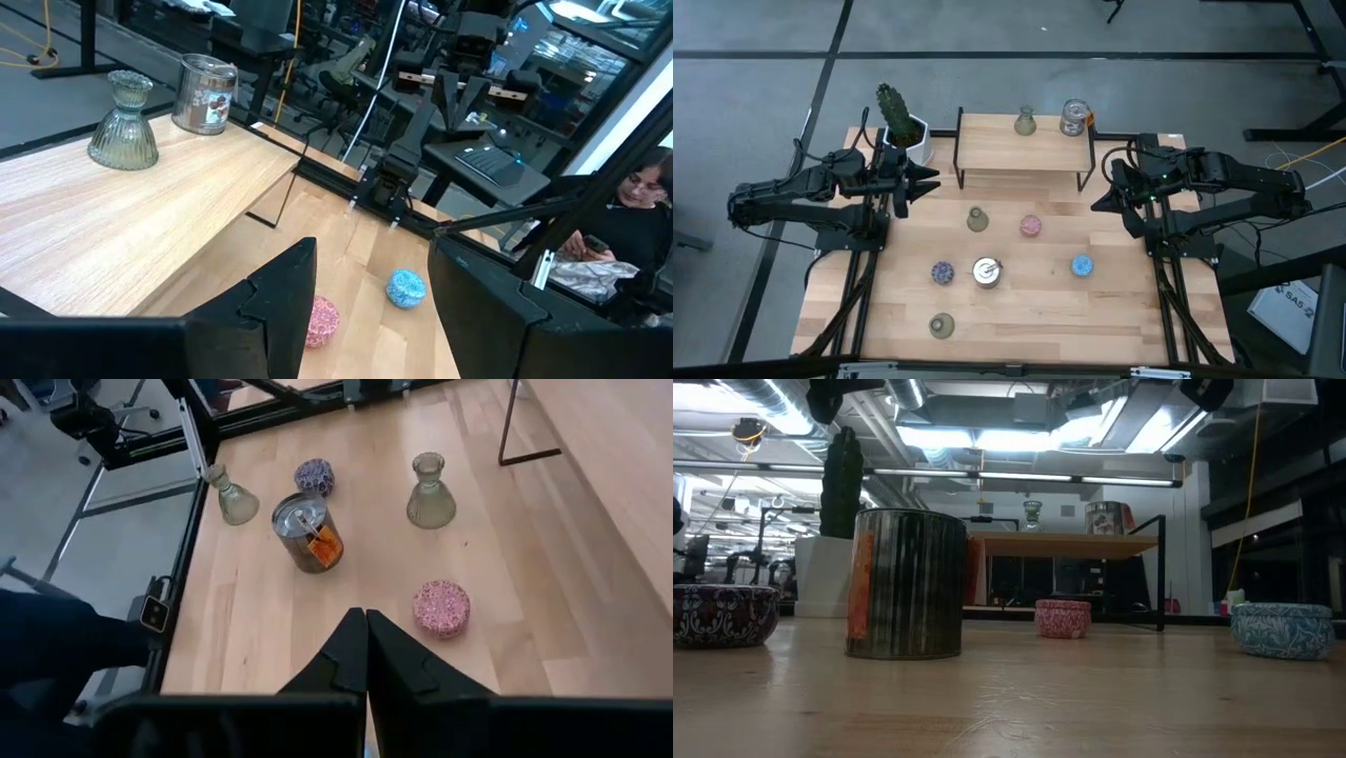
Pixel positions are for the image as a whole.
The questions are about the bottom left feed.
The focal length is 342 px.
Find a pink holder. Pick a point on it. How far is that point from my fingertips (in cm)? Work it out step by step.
Where the fingertips would meet: at (367, 625), depth ≈ 10.9 cm
Pink holder: at (442, 608), depth ≈ 37.4 cm
Ahead = object depth − fingertip depth = 37.4 − 10.9 = 26.5 cm
Right of the fingertips ≈ 10.8 cm
Down from the fingertips ≈ 2.7 cm
Distance = √(ahead² + right² + down²) = √(26.5² + 10.8² + 2.7²) = 28.7 cm
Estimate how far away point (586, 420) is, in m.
0.321
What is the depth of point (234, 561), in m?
0.545
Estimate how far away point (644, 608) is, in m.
0.356
